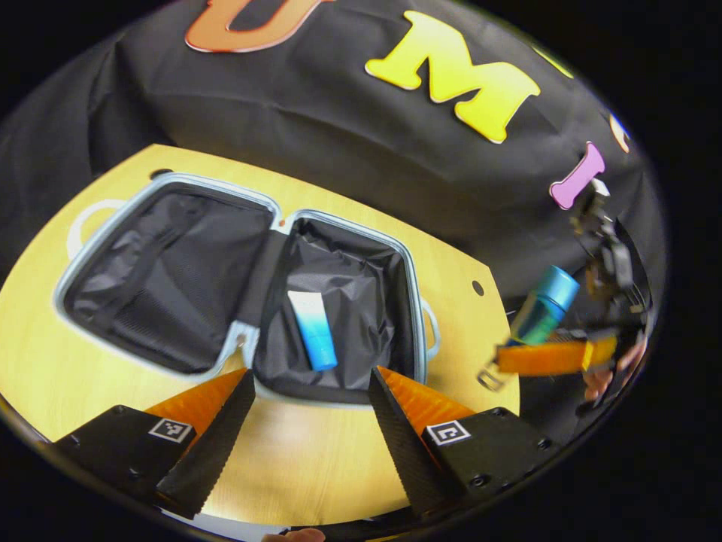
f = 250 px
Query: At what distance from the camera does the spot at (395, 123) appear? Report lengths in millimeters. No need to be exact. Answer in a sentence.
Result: The image puts the spot at (395, 123) at a depth of 419 mm.
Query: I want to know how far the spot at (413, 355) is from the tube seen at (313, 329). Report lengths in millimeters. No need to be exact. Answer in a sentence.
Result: The spot at (413, 355) and the tube seen at (313, 329) sit about 139 mm from each other.
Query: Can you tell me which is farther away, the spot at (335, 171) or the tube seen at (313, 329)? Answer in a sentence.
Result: Of the spot at (335, 171) and the tube seen at (313, 329), the camera is farther from the spot at (335, 171).
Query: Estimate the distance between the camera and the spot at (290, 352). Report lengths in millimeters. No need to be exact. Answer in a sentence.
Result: The camera is separated from the spot at (290, 352) by 274 mm.
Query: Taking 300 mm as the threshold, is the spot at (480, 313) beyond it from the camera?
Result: Yes.
